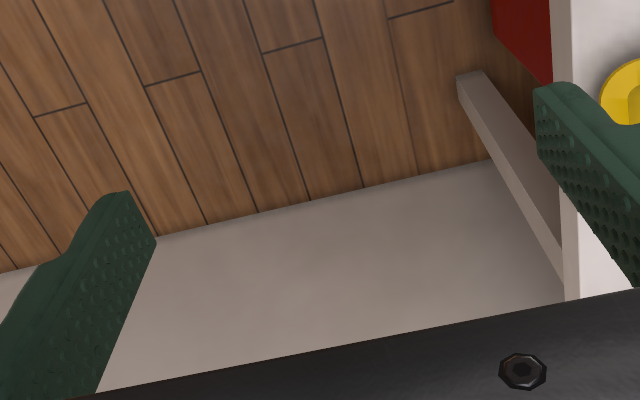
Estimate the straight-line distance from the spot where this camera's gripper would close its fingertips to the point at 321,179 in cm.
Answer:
122.0

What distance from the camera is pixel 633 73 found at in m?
0.42

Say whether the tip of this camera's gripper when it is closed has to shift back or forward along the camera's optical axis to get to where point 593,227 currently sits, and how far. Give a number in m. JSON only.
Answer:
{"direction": "back", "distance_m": 0.037}

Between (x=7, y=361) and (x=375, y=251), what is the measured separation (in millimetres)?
1076

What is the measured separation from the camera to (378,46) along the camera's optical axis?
119.5cm

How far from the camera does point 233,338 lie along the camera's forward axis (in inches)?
41.62

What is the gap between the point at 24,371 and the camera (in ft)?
0.33

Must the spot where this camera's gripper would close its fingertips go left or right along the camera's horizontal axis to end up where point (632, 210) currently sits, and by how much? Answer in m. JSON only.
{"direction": "right", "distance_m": 0.052}

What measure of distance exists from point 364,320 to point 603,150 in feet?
3.03

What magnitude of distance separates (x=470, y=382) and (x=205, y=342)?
1070 mm

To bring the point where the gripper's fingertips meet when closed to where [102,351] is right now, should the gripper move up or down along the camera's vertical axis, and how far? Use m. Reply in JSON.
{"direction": "down", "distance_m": 0.042}

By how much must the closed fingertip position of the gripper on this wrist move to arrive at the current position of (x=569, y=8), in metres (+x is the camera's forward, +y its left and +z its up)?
(0.276, -0.191, 0.141)

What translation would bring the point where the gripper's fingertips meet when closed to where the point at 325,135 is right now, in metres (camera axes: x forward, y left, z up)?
(1.155, -0.011, 0.145)

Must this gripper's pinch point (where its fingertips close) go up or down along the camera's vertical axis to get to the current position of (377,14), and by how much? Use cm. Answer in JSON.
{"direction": "up", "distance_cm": 38.2}

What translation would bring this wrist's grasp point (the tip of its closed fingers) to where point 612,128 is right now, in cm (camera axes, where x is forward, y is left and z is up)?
(-4.0, -5.7, 0.7)

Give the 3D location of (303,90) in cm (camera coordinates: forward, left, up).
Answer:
(124.8, 3.7, 24.8)

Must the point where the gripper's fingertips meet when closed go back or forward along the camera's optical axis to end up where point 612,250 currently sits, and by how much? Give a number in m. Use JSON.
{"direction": "back", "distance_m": 0.045}

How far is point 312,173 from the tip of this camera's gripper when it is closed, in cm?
121.1

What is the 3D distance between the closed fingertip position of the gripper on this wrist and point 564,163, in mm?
60

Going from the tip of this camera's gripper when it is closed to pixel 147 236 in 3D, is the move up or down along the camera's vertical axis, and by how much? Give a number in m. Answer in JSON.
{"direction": "down", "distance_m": 0.018}
